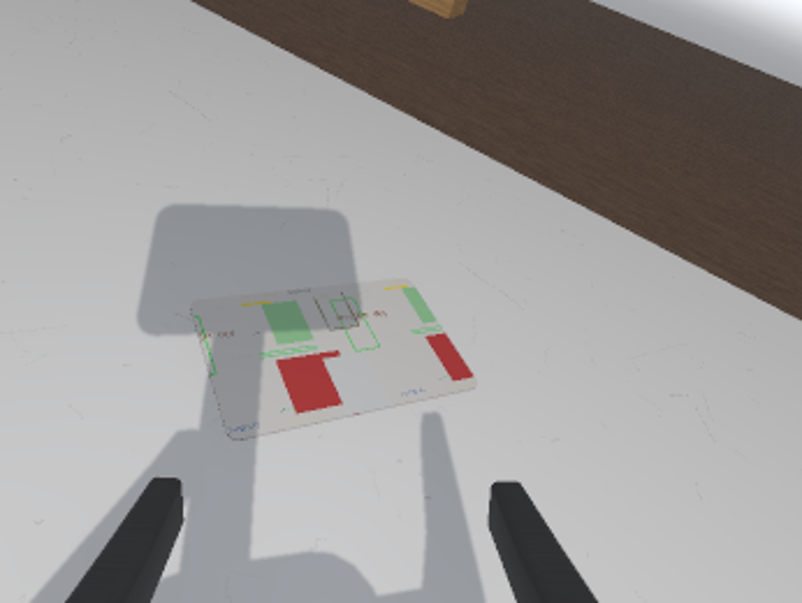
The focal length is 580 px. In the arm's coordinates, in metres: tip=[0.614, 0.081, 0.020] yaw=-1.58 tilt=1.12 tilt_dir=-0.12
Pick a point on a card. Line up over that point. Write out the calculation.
Card: pixel (323, 353)
Going straight down, the gripper lands at: (308, 562)
Gap right in the image ≈ 0.000 m
Gap up in the image ≈ 0.065 m
Image right, in the arm's axes = (cos(yaw), sin(yaw)) = (cos(-1.58), sin(-1.58)) = (-0.009, -1.000)
Image up, in the arm's axes = (-sin(yaw), cos(yaw)) = (1.000, -0.009)
Move = gap right × image right + gap up × image up = 0.000 × (-0.009, -1.000) + 0.065 × (1.000, -0.009) = (0.065, -0.001) m
New position = tip + move = (0.614, 0.081) + (0.065, -0.001) = (0.679, 0.080) m
Length of the move = √(0.065² + (-0.001)²) = 0.065 m
Already lined up (within 0.02 m)? 0.065 ≥ 0.02, so no
